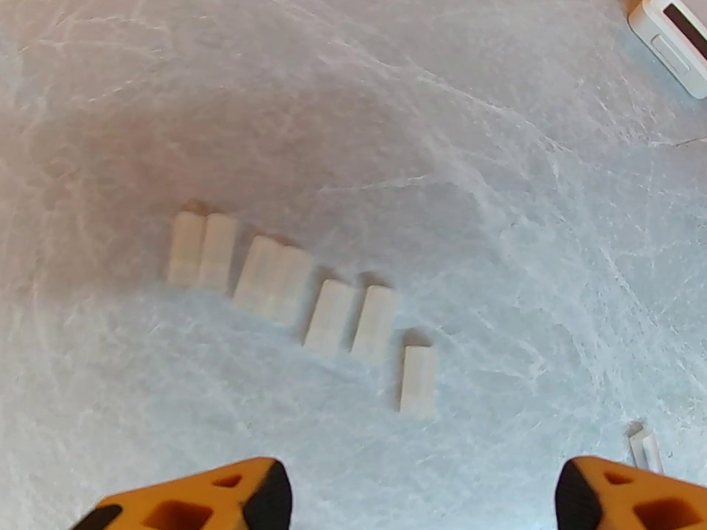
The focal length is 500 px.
Along the camera's viewing axis, the wooden block at (x=375, y=323) is 9.3in out.
Along the camera's viewing axis, the small white clock is 12.1in out.
To center on the small white clock, the arm must translate right.
